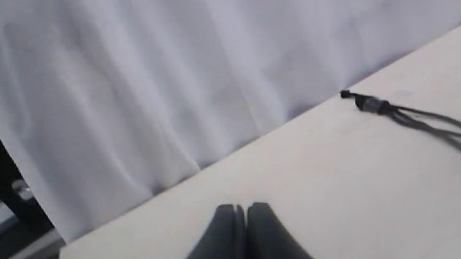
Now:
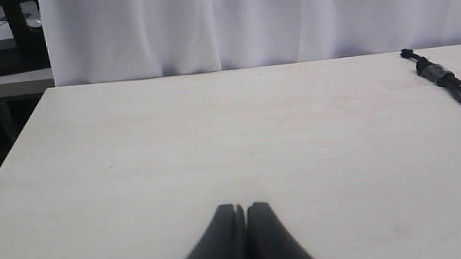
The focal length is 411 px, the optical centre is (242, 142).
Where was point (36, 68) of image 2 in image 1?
[43, 233]
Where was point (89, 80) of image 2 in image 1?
[92, 227]
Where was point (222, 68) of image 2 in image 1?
[200, 168]
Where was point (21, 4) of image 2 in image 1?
[11, 184]
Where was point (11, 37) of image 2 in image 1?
[11, 214]
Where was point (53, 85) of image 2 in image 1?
[64, 243]
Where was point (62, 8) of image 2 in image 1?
[50, 181]
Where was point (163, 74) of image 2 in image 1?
[153, 194]
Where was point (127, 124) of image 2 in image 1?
[140, 257]
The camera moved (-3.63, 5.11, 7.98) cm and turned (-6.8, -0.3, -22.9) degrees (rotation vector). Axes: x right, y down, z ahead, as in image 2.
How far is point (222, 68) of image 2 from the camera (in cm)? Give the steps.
Match in image 1: (200, 168)
Lens distortion: small
Corrected for the turn = (200, 168) rotated by (6.8, 0.3, 22.9) degrees = (205, 102)
Parallax in y = 102 − 68 = 34 px
Pixels from centre = 102 − 142 = -40 px
Depth = (focal length × move down − pixels from centre × move ahead) ÷ parallax = (411 × 5.11 − (-40) × 7.98) ÷ 34 = (2100.21 − (-319.2)) ÷ 34 = 2419.41 ÷ 34 = 71.2 cm
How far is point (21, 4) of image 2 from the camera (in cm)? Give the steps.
Match in image 1: (11, 184)
Lens distortion: small
Corrected for the turn = (11, 184) rotated by (6.8, 0.3, 22.9) degrees = (23, 43)
Parallax in y = 43 − 4 = 39 px
Pixels from centre = 43 − 142 = -99 px
Depth = (focal length × move down − pixels from centre × move ahead) ÷ parallax = (411 × 5.11 − (-99) × 7.98) ÷ 39 = (2100.21 − (-790.02)) ÷ 39 = 2890.23 ÷ 39 = 74.1 cm
